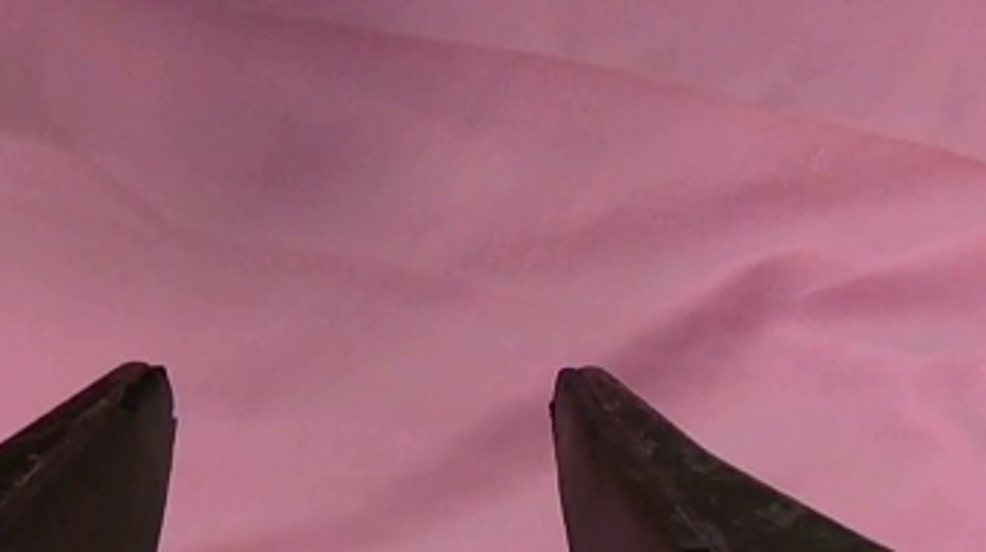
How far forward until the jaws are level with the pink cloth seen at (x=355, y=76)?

Approximately 5 centimetres

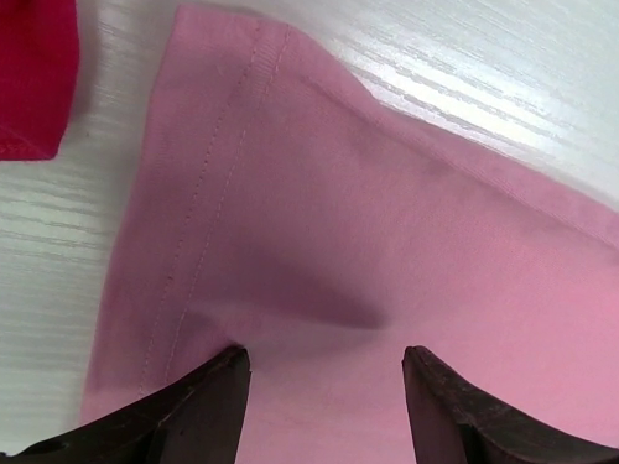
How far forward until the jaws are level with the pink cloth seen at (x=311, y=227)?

Approximately 2 centimetres

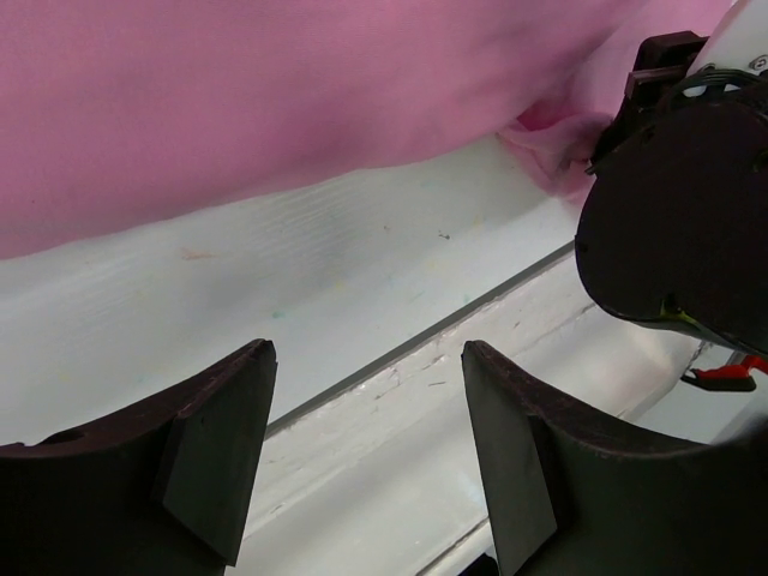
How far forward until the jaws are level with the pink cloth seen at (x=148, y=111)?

Approximately 6 centimetres

